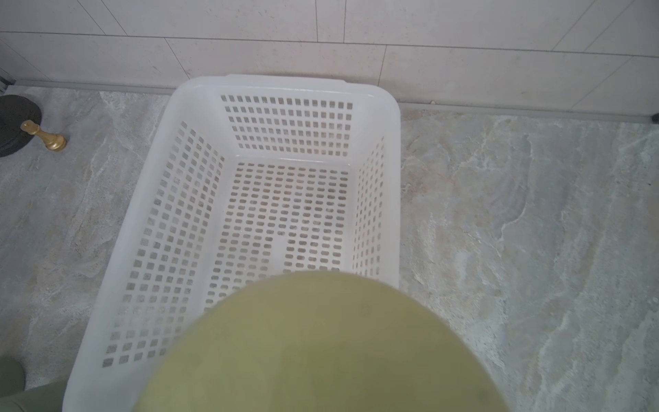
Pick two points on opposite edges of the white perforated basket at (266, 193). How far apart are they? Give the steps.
Physical size: about 27.3 cm
Edge pixels: (116, 242), (398, 249)
Apparent size = sqrt((398 - 116)^2 + (249 - 242)^2) = 282 px
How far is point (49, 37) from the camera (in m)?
0.369
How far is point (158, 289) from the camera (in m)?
0.264
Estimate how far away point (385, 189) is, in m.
0.234
